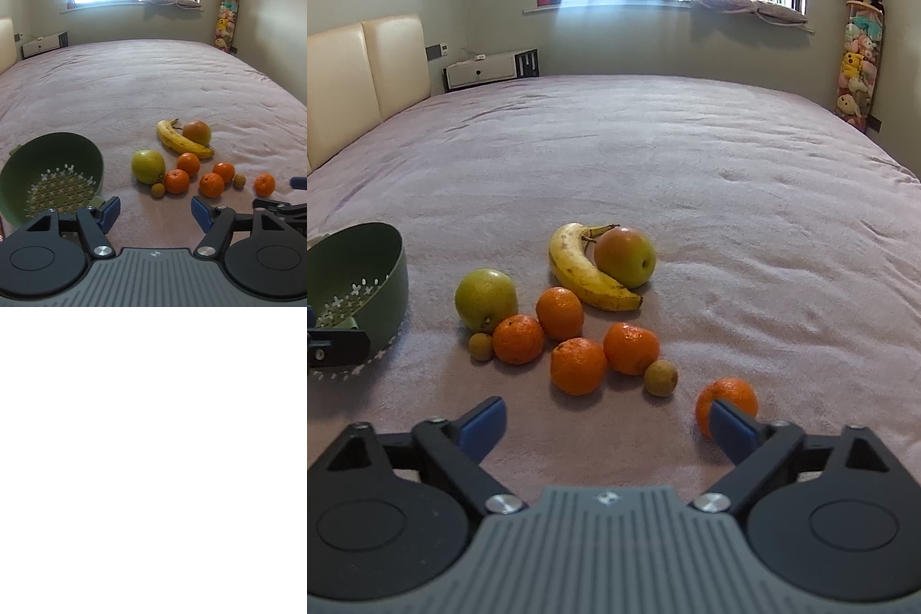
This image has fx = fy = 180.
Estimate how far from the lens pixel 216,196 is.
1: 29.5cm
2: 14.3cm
1: 29.5cm
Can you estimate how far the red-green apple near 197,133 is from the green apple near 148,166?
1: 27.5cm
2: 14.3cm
2: 14.3cm
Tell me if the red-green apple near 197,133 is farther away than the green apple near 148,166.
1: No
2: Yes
2: Yes
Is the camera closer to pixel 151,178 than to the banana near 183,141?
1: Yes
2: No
1: Yes
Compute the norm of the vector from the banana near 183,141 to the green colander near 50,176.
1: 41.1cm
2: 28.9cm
2: 28.9cm
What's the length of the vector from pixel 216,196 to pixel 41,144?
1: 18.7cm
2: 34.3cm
2: 34.3cm
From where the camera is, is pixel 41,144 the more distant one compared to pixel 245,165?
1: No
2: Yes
1: No
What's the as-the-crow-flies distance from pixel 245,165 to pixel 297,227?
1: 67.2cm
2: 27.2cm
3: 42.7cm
2: 27.2cm
